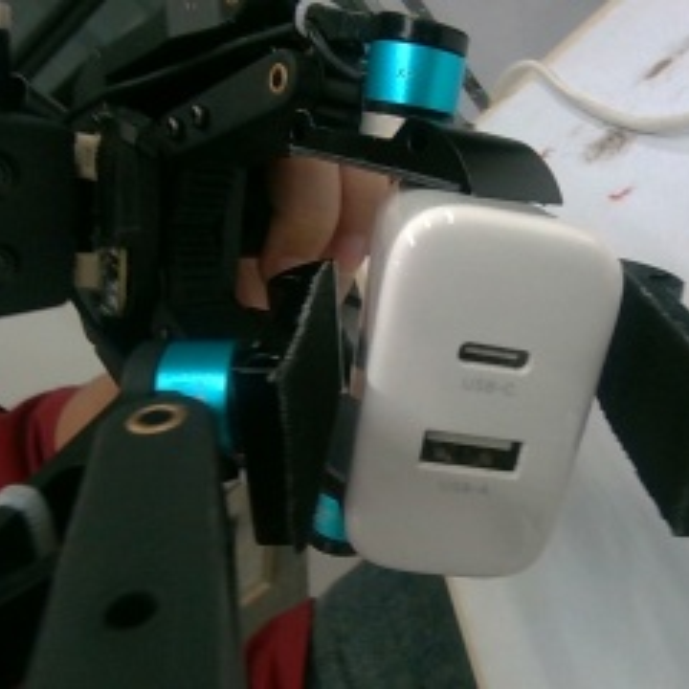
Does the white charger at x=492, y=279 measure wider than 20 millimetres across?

Yes

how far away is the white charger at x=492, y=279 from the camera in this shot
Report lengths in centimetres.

I'd say 8.4 centimetres.

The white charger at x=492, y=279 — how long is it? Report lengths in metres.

I'd guess 0.055 metres.

